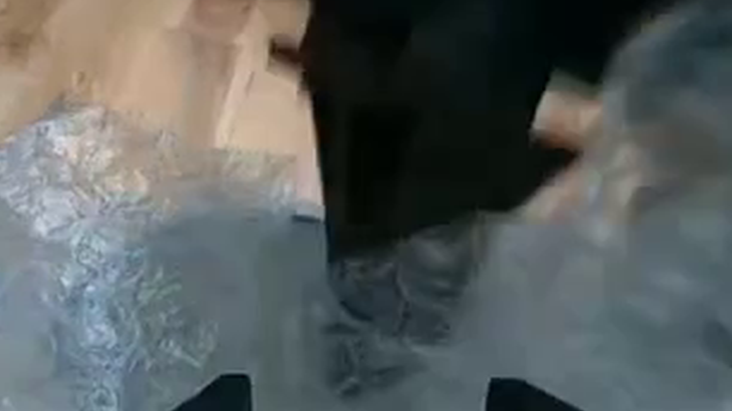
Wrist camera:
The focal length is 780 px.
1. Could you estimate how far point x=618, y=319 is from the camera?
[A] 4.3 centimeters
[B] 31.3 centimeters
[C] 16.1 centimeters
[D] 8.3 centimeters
[C] 16.1 centimeters
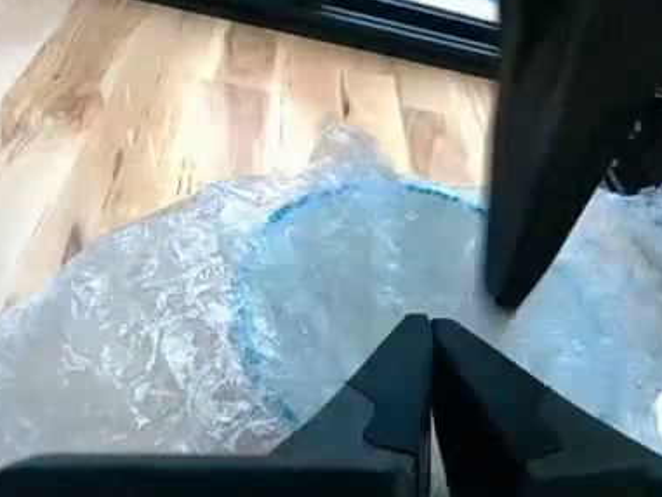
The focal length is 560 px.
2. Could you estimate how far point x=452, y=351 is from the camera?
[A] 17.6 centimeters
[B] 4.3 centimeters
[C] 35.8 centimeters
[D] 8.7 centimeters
[D] 8.7 centimeters
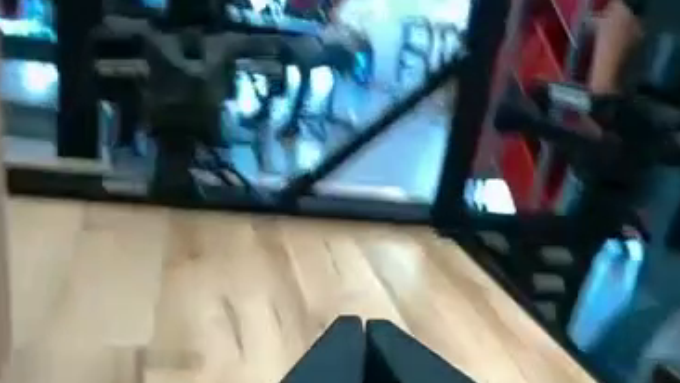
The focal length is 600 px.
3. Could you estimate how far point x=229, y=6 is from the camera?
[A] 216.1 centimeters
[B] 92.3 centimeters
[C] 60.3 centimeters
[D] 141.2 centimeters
[C] 60.3 centimeters
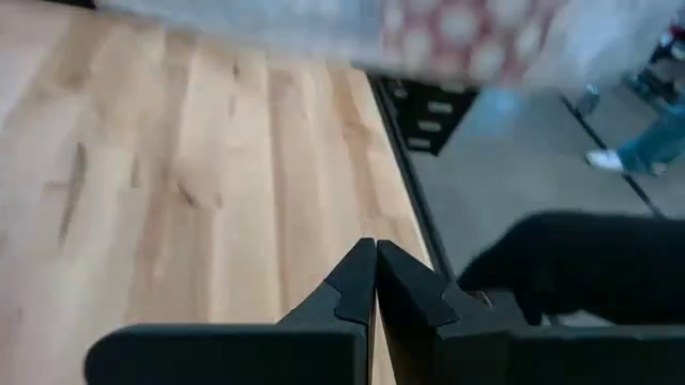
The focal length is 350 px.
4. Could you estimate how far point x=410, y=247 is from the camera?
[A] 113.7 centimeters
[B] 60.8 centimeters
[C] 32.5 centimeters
[C] 32.5 centimeters
